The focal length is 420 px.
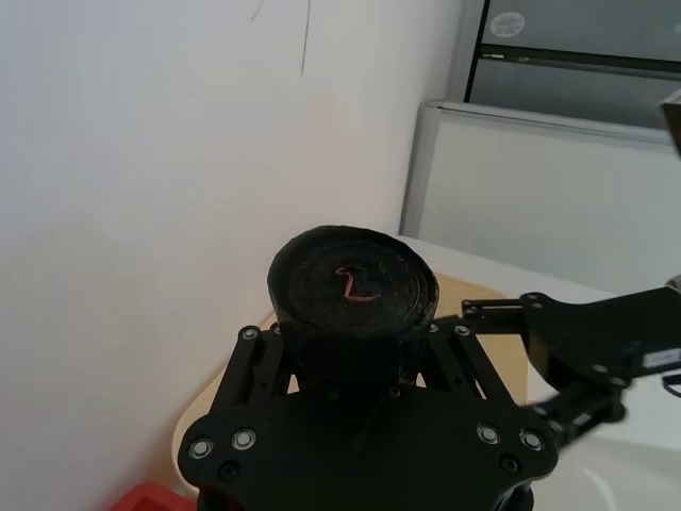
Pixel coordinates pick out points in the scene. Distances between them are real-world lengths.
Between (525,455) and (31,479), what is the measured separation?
9.84 inches

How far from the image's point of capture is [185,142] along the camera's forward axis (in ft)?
0.840

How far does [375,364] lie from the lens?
0.382 feet

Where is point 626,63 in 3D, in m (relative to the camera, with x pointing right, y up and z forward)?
(0.533, 0.360, 0.771)

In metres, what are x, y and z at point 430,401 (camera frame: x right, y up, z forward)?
(0.025, -0.040, 0.115)

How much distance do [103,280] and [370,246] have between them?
16.8 centimetres

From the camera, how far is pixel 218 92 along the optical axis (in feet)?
0.883

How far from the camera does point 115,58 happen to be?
197 millimetres

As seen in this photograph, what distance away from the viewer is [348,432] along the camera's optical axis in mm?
107

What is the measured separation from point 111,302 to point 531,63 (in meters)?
0.874

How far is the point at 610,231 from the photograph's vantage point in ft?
2.329

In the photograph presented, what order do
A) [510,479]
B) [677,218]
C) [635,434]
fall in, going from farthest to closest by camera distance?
[677,218]
[635,434]
[510,479]

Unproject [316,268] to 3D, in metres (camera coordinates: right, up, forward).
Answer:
(-0.007, -0.004, 0.129)

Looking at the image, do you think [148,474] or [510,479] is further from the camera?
[148,474]

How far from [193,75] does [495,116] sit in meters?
0.584

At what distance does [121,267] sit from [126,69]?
10.6cm

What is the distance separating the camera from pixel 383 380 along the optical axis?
0.399ft

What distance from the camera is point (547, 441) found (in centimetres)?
10.4

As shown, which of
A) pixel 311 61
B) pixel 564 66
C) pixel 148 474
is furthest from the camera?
pixel 564 66

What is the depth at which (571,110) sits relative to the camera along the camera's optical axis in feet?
2.707

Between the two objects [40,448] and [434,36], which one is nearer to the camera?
[40,448]

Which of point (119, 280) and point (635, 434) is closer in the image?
point (119, 280)

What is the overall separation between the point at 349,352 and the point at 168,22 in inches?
8.09
